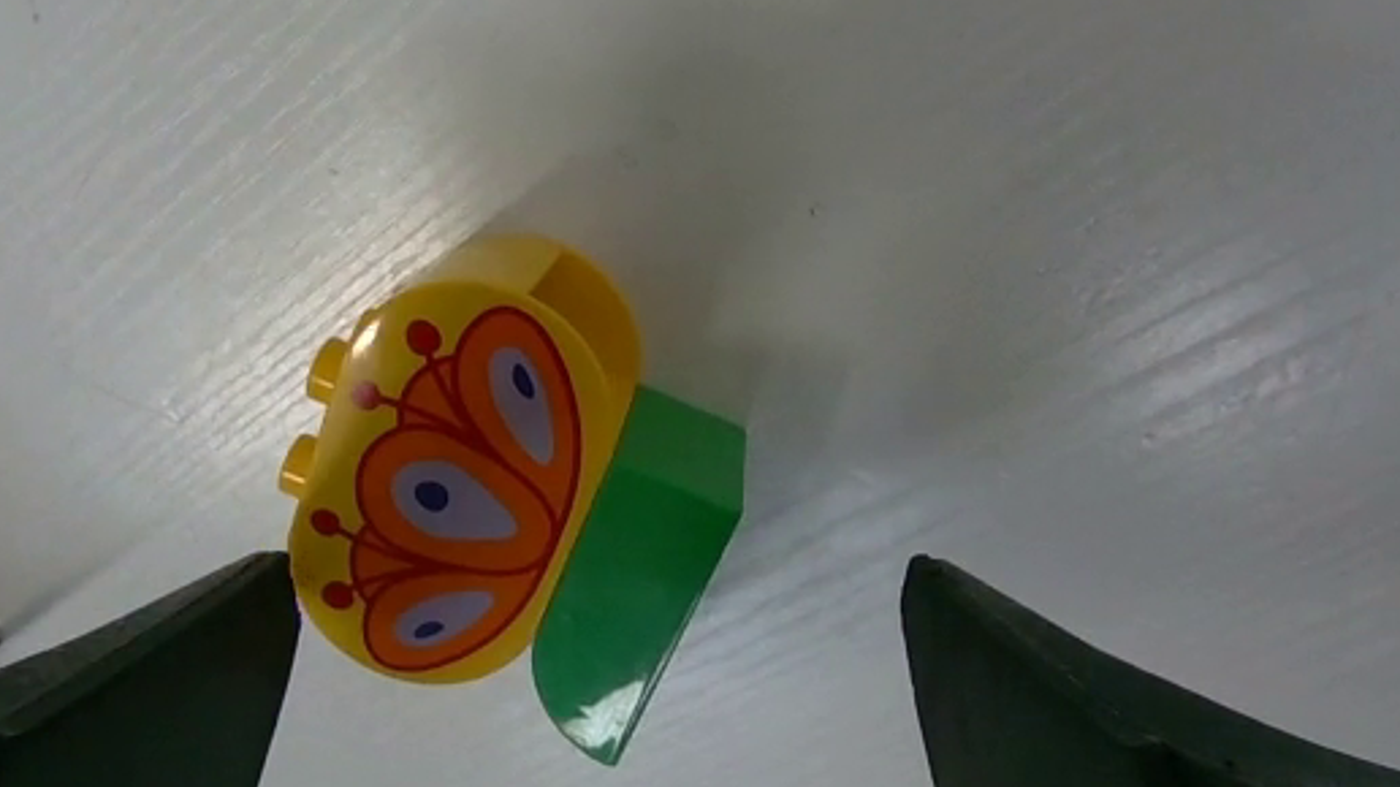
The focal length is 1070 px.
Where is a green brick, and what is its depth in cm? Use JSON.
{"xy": [638, 563], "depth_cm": 14.6}
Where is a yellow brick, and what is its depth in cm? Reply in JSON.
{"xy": [454, 500], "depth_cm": 14.5}
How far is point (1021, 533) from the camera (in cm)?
17.3
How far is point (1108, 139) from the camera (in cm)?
14.9
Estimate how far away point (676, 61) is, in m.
0.152
